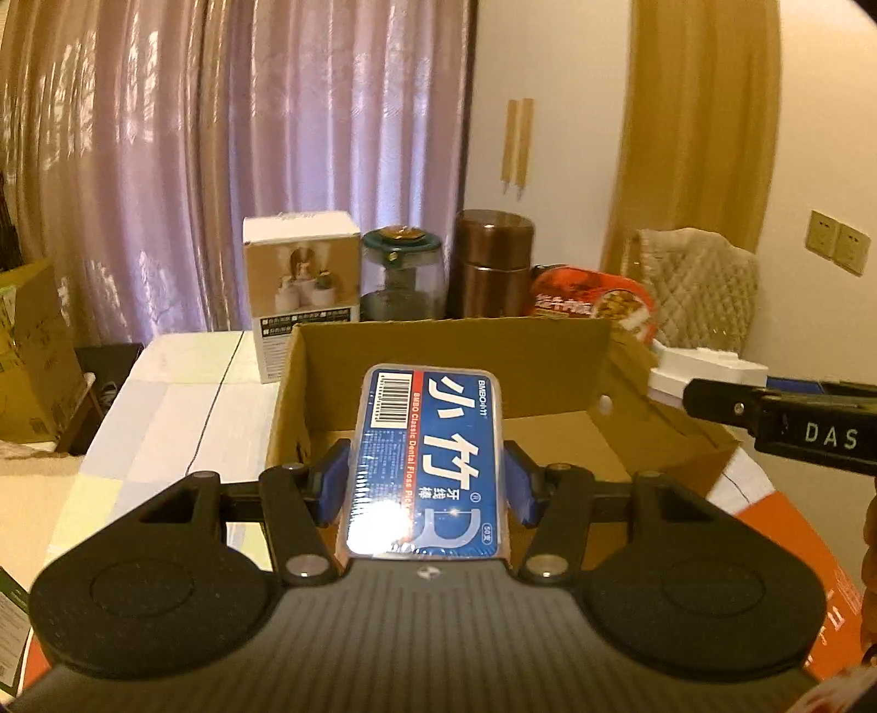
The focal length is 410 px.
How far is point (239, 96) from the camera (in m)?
1.001
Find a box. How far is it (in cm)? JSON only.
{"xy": [300, 258], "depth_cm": 42.2}
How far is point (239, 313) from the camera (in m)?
1.355
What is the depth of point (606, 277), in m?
0.547
